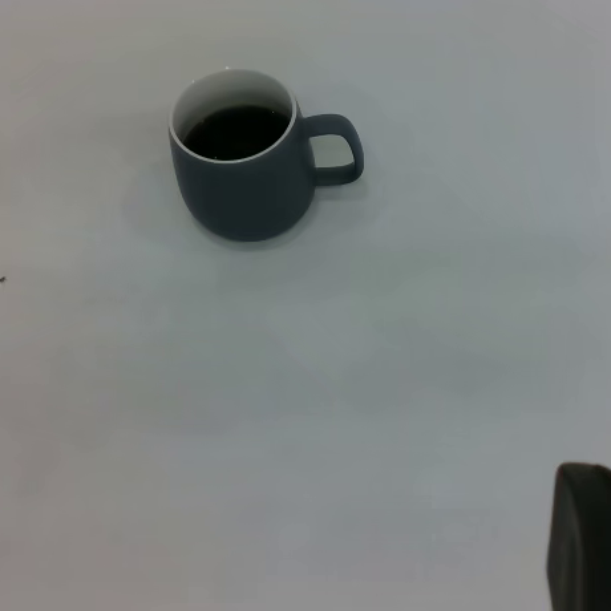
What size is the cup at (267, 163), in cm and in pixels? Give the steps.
Real span ≈ 11.4 cm
Edges: (204, 79), (304, 213)
Span in the image = √((304 − 204)² + (213 − 79)²) = 167 px
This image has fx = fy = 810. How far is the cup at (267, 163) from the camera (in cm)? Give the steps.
Distance = focal length × real span ÷ span in the image = 810 × 11.4 ÷ 167 = 55.3 cm
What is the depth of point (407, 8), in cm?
70.3
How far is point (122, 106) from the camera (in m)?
0.643
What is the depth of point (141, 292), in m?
0.556
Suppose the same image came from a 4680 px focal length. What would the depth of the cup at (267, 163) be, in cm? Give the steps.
Distance = focal length × real span ÷ span in the image = 4680 × 11.4 ÷ 167 = 319.5 cm
